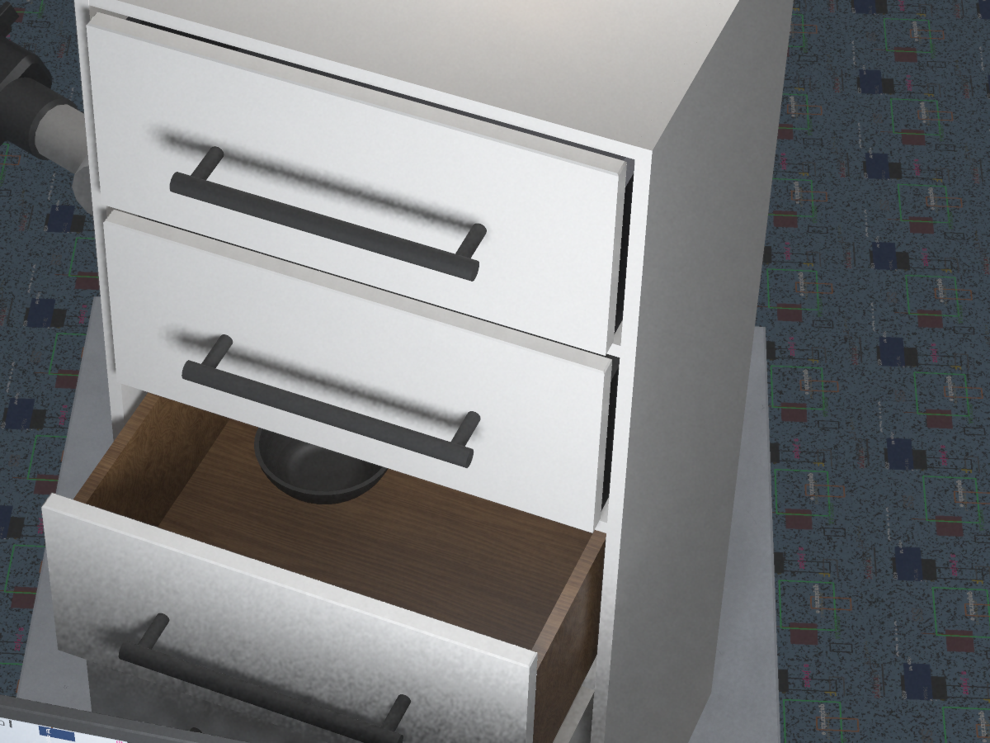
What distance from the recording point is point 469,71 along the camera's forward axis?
1527mm

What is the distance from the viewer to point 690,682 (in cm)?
203.7

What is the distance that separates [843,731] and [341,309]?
170.5 cm

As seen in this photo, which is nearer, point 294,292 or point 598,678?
point 294,292

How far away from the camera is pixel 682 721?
2.05 metres

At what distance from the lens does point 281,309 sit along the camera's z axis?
165.0cm

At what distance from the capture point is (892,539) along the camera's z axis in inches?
134.63

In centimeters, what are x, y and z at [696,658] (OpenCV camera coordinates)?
(13.5, 19.2, 203.4)

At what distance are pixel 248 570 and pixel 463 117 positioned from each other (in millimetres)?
300

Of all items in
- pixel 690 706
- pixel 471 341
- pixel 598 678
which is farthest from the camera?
pixel 690 706

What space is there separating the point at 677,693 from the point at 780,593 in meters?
1.37

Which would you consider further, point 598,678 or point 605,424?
point 598,678

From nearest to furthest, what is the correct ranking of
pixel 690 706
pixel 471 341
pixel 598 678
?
pixel 471 341, pixel 598 678, pixel 690 706

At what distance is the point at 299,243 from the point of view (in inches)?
63.40

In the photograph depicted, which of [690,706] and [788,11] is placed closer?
[788,11]

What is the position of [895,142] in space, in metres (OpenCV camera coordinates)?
(0.515, -0.295, 3.913)

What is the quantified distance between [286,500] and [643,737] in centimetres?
27.8

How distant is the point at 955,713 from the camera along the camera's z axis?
127.66 inches

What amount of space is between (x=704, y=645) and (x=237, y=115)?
640 millimetres

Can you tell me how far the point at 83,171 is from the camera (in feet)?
6.78

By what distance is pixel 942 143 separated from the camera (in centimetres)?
391.5

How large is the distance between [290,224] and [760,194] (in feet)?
1.14

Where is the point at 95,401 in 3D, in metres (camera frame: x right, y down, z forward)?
(-0.305, 0.023, 2.322)
